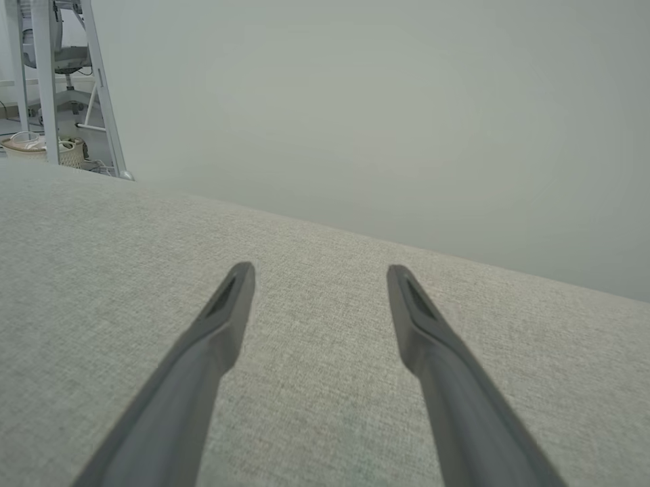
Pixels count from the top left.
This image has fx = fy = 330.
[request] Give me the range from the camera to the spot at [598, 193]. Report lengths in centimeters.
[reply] 37.0cm
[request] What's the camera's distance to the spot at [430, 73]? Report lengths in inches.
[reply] 15.3in
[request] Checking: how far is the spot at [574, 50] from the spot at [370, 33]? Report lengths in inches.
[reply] 8.4in
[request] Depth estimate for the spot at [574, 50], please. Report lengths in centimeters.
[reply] 32.5cm
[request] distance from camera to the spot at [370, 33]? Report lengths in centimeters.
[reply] 39.6cm
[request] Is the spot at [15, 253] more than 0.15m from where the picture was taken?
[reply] Yes
